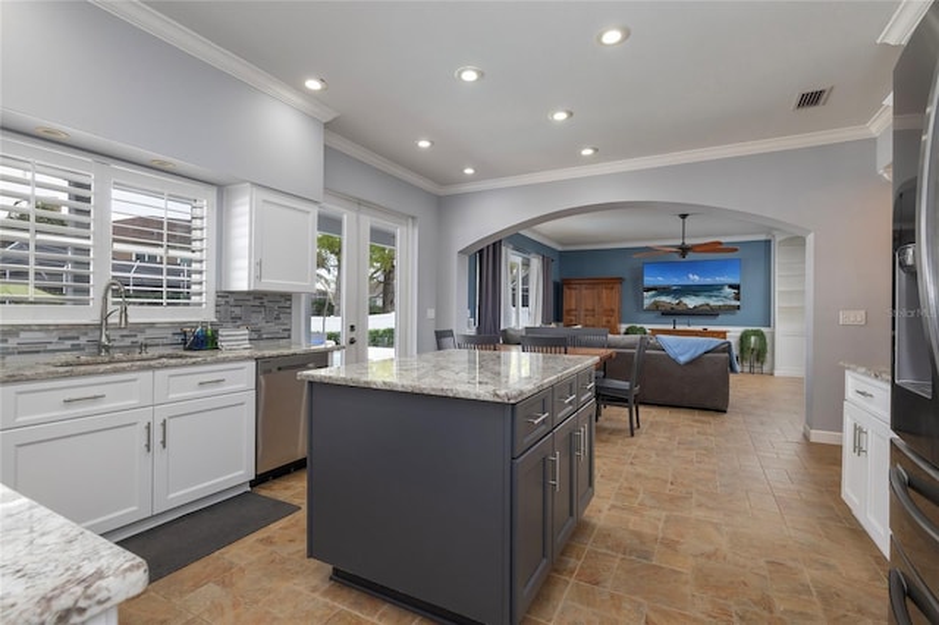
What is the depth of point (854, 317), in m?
3.941
